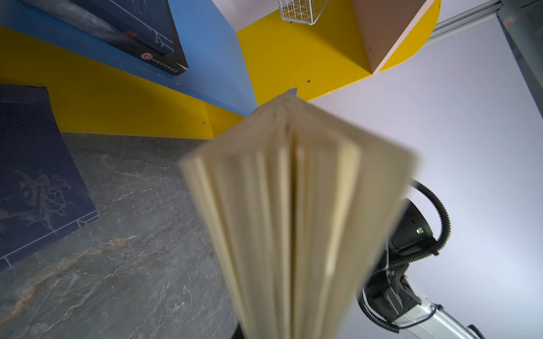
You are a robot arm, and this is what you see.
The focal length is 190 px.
Between point 475,295 and point 244,34, the more distant from the lens is point 475,295.
In camera coordinates, point 458,174 has a depth of 25.5 inches.
Between point 488,277 and point 219,121, the object deeper in the scene is point 488,277.
The Euclidean distance from point 219,121 to point 55,80 measures 11.6 inches.
Comparing how far point 161,316 and point 55,80 are from the camera, the nearer is point 55,80.
